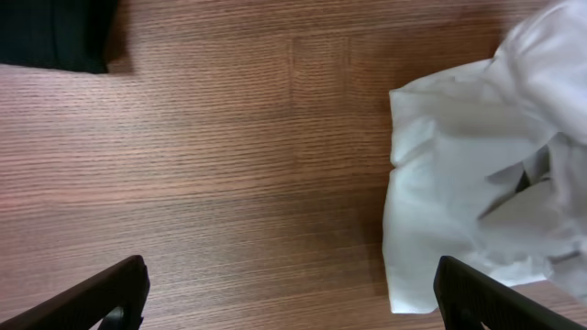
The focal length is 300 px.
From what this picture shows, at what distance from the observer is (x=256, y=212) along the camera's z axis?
0.21 m

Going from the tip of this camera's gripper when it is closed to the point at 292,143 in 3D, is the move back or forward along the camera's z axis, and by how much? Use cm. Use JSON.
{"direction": "forward", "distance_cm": 10.5}

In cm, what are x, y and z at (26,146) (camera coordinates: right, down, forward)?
(-16.6, -1.2, 18.2)

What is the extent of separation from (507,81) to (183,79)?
0.21 meters

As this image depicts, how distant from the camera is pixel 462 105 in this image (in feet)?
0.64

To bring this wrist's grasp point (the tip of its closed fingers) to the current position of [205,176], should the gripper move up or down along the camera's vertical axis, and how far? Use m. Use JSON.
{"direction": "up", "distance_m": 0.027}

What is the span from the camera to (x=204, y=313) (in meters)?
0.22

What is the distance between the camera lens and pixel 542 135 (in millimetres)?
194

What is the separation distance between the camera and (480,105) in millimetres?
196

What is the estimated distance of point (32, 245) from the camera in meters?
0.20

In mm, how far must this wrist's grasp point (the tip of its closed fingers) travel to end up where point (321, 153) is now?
119

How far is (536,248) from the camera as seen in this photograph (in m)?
0.20

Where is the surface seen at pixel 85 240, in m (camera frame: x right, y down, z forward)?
(-0.140, 0.051, 0.199)

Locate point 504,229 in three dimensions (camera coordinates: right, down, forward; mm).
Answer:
(146, 44, 203)

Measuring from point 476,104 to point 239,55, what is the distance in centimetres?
15.8

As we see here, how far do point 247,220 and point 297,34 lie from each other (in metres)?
0.13

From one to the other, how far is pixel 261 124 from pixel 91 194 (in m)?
0.12

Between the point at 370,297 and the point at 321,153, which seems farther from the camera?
the point at 370,297

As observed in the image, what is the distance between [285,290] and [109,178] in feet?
0.48

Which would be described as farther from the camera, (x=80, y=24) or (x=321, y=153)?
(x=321, y=153)

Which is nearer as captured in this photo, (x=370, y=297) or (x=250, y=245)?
(x=250, y=245)

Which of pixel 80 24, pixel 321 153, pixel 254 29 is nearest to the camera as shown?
pixel 80 24

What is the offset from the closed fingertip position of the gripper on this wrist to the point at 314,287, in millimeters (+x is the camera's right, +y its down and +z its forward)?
(16, 59, 131)

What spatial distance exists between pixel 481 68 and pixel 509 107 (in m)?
0.03

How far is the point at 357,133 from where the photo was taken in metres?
0.20

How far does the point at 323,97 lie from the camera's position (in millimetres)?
196

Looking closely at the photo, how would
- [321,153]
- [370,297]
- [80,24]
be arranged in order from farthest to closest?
[370,297] → [321,153] → [80,24]
